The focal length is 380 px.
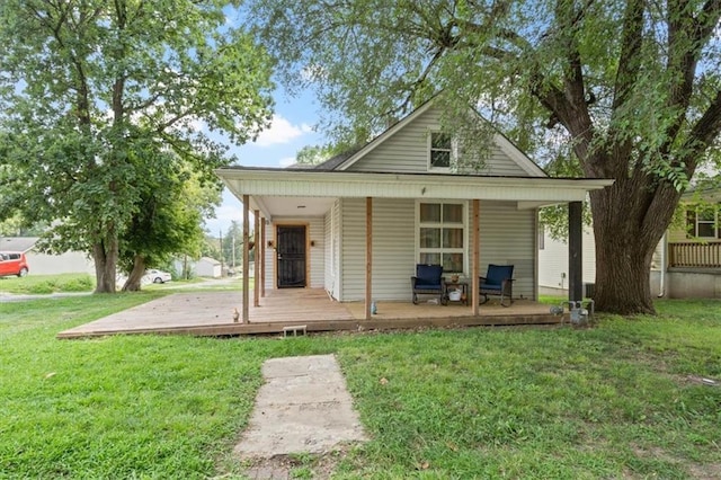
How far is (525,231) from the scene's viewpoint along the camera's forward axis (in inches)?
364

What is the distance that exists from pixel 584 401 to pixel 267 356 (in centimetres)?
364

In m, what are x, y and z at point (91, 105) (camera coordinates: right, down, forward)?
(-9.55, -4.78, 13.49)

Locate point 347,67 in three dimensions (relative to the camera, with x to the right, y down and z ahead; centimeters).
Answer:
(-29, -382, 840)

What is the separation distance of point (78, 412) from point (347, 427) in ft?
7.42

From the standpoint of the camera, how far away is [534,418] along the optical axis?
316cm

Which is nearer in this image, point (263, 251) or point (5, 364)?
point (5, 364)

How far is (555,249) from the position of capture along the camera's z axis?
17.5 meters

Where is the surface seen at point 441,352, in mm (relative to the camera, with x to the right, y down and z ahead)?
(1067, 1485, 5031)

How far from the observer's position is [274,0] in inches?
295

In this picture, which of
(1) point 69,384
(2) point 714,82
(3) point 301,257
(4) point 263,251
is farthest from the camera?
(3) point 301,257

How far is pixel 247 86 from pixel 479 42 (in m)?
10.4

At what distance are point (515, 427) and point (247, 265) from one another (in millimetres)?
4132

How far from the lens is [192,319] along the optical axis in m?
6.59

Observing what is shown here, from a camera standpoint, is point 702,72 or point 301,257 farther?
point 301,257

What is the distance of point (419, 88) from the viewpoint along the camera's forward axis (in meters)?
10.2

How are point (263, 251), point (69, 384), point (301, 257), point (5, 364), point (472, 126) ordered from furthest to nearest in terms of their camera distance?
point (301, 257)
point (263, 251)
point (472, 126)
point (5, 364)
point (69, 384)

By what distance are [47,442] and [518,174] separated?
954 centimetres

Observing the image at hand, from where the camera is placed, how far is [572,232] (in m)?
7.25

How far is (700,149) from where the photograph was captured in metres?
6.53

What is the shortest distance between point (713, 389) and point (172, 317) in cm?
763

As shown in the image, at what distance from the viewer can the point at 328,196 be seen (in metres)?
6.33

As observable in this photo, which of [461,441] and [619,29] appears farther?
[619,29]
